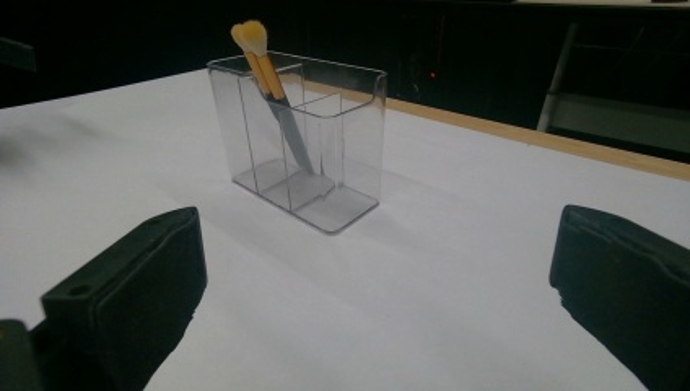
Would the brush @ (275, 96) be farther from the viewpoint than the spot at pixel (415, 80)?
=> no
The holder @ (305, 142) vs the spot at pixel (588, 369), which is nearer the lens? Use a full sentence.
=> Of the holder @ (305, 142) and the spot at pixel (588, 369), the lower depth value goes to the spot at pixel (588, 369).
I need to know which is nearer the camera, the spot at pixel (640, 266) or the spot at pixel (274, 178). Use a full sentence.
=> Looking at the spot at pixel (640, 266) and the spot at pixel (274, 178), what sits nearer the lens is the spot at pixel (640, 266).
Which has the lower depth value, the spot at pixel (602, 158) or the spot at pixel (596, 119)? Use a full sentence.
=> When the spot at pixel (602, 158) and the spot at pixel (596, 119) are compared by distance to the camera, the closer is the spot at pixel (602, 158).
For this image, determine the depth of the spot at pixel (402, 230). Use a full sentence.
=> The range from the camera to the spot at pixel (402, 230) is 25.3 centimetres.
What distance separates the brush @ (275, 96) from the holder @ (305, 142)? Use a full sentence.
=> The segment joining the brush @ (275, 96) and the holder @ (305, 142) has a length of 3.4 centimetres.
